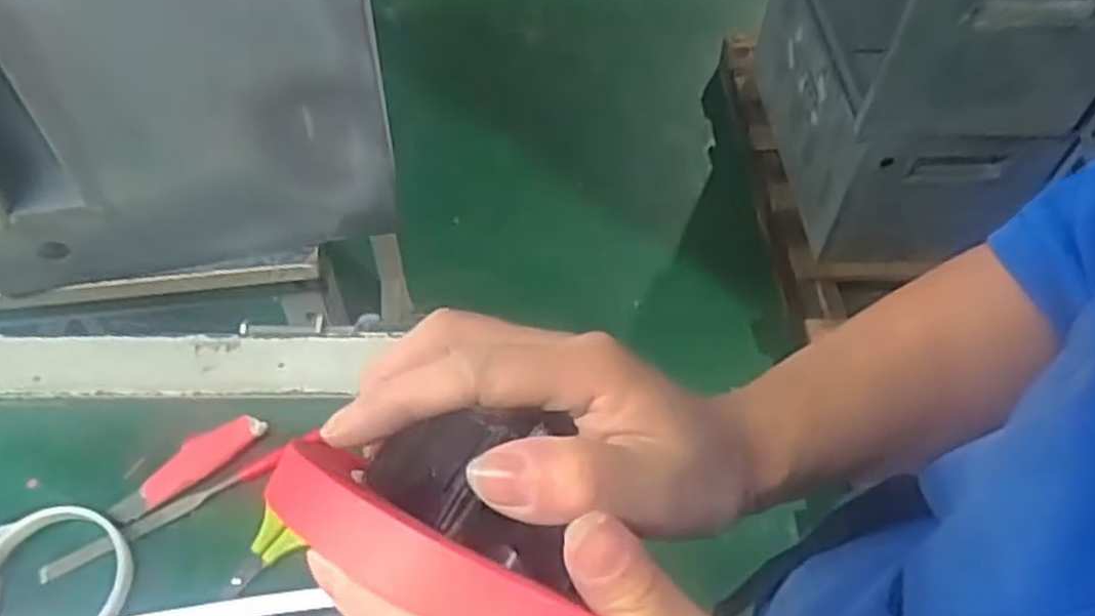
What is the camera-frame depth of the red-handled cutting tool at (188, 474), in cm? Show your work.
Opposite edges: (108, 513), (263, 420)
True size across the view ≈ 11.5 cm
Size in the image = √((263 − 108)² + (513 − 420)²) = 181 px
Focal length ≈ 820 px
Distance from the camera = focal length × true size ÷ size in the image = 820 × 11.5 ÷ 181 = 52.1 cm
